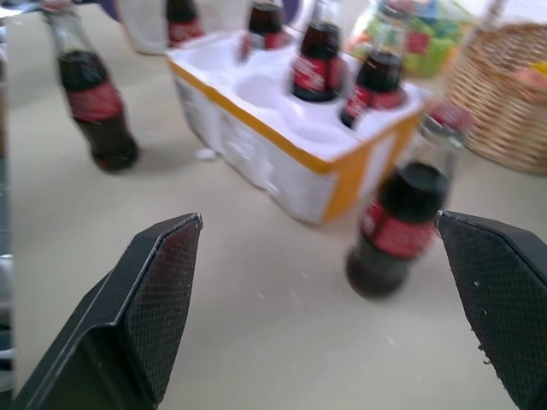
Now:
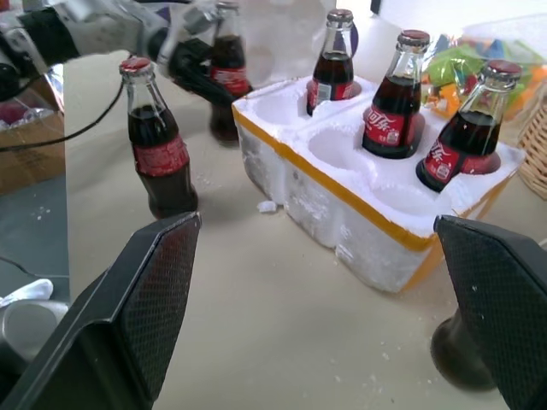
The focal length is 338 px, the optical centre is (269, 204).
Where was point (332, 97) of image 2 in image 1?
[265, 48]
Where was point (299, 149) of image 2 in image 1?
[226, 92]
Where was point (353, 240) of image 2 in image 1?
[276, 174]
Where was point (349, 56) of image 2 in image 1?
[280, 7]
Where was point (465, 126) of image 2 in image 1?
[374, 67]
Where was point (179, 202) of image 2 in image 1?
[118, 149]
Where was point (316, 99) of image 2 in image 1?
[251, 50]
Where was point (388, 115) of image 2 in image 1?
[312, 61]
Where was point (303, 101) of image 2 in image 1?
[239, 52]
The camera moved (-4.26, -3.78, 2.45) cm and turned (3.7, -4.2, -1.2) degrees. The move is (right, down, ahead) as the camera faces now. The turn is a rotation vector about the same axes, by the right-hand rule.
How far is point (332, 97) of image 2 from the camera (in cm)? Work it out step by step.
Match in image 1: (265, 48)
Lens distortion: small
With the camera's turn undone = (265, 48) rotated by (-3.7, 4.2, 1.2) degrees = (293, 74)
Shift in x = 293 − 332 = -39 px
Pixels from centre = 293 − 269 = 24 px
Depth = (focal length × move right − pixels from centre × move ahead) / shift = (338 × (-4.26) − 24 × 2.45) / (-39) = (-1439.88 − 58.8) / (-39) = -1498.68 / (-39) = 38.4 cm
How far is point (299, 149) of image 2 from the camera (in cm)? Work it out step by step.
Match in image 1: (226, 92)
Lens distortion: small
With the camera's turn undone = (226, 92) rotated by (-3.7, 4.2, 1.2) degrees = (254, 116)
Shift in x = 254 − 299 = -45 px
Pixels from centre = 254 − 269 = -15 px
Depth = (focal length × move right − pixels from centre × move ahead) / shift = (338 × (-4.26) − (-15) × 2.45) / (-45) = (-1439.88 − (-36.75)) / (-45) = -1403.13 / (-45) = 31.2 cm
